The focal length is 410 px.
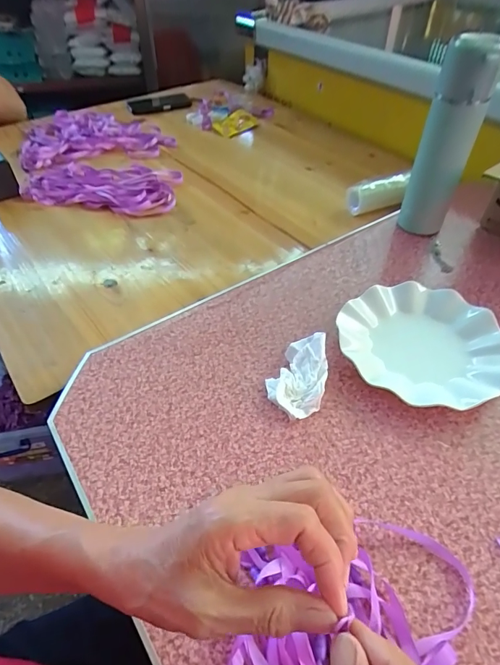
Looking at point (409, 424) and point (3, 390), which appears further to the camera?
point (3, 390)

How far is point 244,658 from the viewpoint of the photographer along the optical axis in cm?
26.8

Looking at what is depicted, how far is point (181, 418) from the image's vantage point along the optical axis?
41.7 centimetres

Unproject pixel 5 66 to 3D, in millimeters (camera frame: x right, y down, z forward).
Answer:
(-1293, -1401, 2203)

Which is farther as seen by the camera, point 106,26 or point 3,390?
point 106,26

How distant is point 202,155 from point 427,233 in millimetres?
549

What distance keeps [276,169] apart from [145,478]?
2.522ft

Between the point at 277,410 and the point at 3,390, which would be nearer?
the point at 277,410

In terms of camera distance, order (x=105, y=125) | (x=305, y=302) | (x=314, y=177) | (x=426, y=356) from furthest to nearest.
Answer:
1. (x=105, y=125)
2. (x=314, y=177)
3. (x=305, y=302)
4. (x=426, y=356)

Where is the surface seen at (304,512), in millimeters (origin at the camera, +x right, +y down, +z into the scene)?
(28, 92, 203)

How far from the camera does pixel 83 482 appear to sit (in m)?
0.37

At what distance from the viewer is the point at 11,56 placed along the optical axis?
6.781 ft

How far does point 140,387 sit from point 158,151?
0.66 m

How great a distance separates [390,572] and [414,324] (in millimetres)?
285

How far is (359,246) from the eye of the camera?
61.5cm

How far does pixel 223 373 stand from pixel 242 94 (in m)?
0.95

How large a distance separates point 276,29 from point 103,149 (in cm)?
48.8

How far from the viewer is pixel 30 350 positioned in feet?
4.27

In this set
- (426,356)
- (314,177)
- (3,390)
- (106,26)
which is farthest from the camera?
(106,26)

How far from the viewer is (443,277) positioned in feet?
1.87

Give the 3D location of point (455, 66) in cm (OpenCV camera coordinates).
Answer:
(23.1, -29.7, 48.1)

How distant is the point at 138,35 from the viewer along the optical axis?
78.67 inches

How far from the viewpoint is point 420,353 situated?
0.47 m
